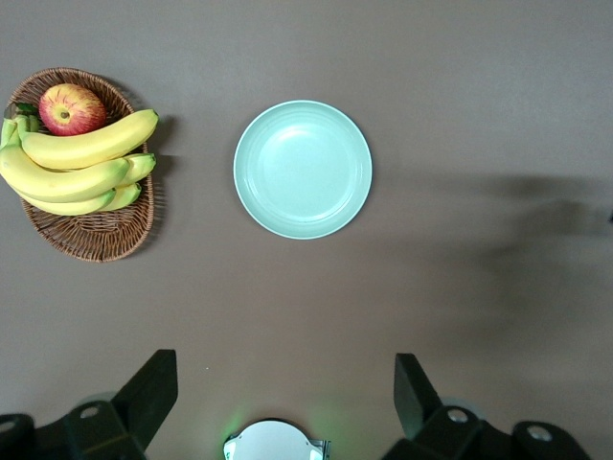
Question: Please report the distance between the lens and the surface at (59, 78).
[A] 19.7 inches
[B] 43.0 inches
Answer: [A] 19.7 inches

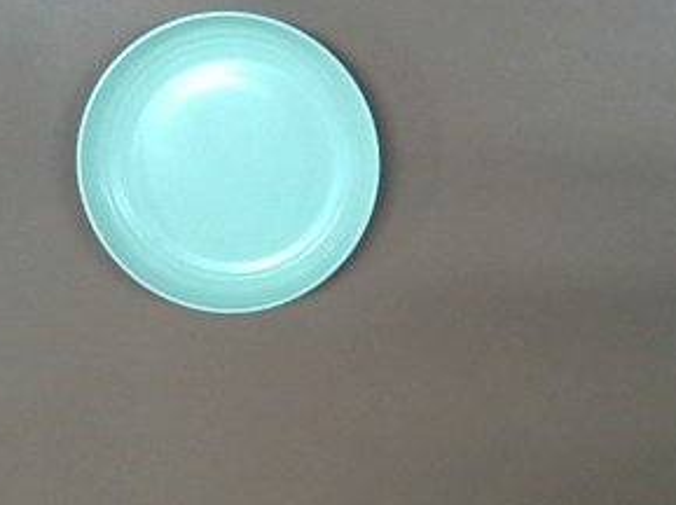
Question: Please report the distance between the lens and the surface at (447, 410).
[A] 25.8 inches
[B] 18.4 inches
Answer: [A] 25.8 inches

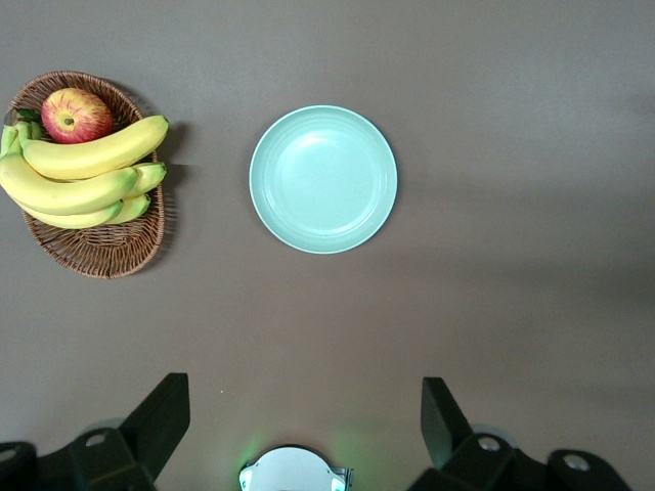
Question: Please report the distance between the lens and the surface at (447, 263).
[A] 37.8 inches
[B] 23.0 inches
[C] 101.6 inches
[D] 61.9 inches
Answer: [B] 23.0 inches

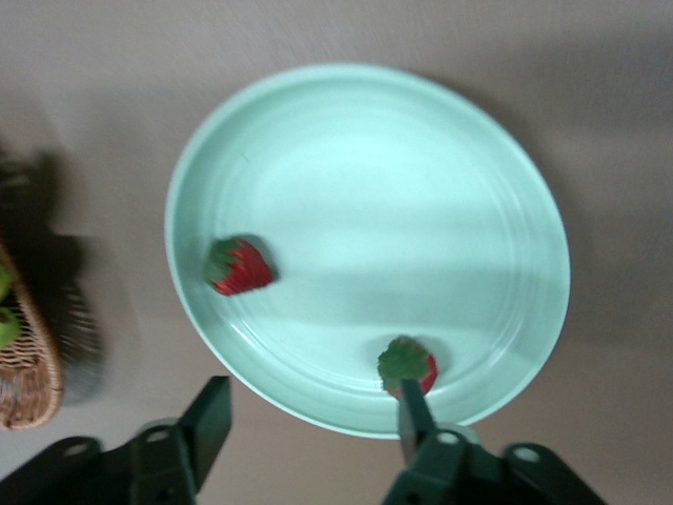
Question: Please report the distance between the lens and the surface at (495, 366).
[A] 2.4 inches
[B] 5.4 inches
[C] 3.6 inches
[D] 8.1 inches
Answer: [D] 8.1 inches

